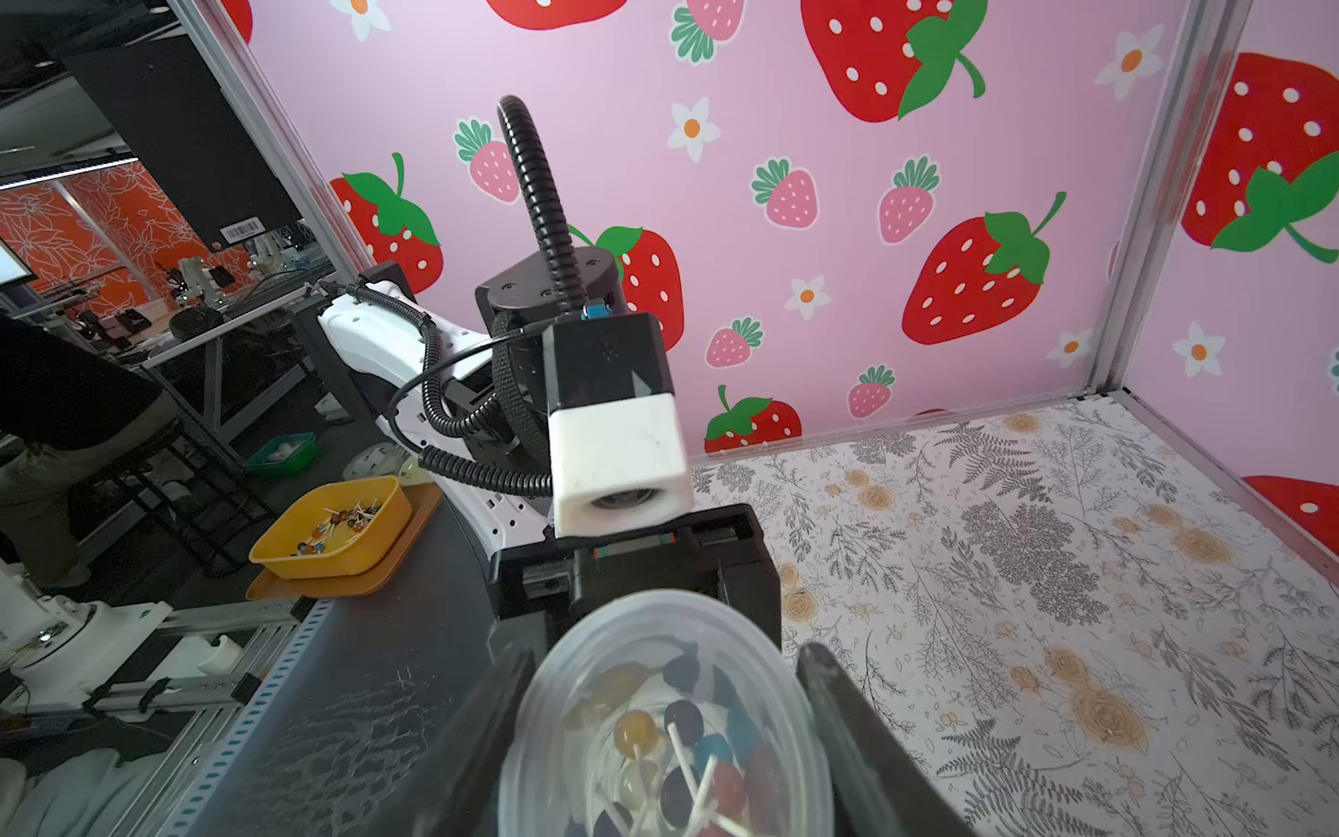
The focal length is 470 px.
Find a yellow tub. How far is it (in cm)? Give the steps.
Pixel: (326, 529)
Edges: (257, 541), (410, 520)
Apparent size = sqrt((410 - 257)^2 + (541 - 520)^2) = 154 px
Actual size ≈ 26.5 cm
Depth = focal length * actual size / apparent size = 470 * 26.5 / 154 = 80.9 cm
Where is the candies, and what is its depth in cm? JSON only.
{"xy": [677, 800], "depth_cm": 9.1}
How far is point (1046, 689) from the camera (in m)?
0.42
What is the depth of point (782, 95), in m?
0.54
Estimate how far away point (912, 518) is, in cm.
59.4
